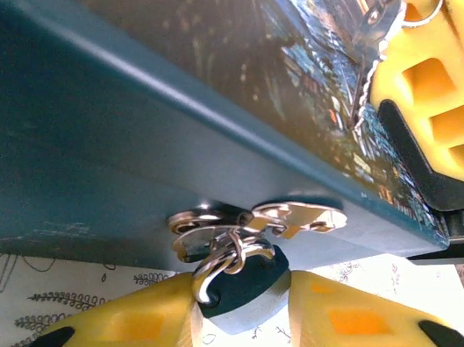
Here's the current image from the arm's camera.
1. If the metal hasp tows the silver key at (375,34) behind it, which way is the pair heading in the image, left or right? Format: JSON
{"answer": "left"}
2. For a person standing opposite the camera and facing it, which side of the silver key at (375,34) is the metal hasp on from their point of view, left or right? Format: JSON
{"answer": "right"}
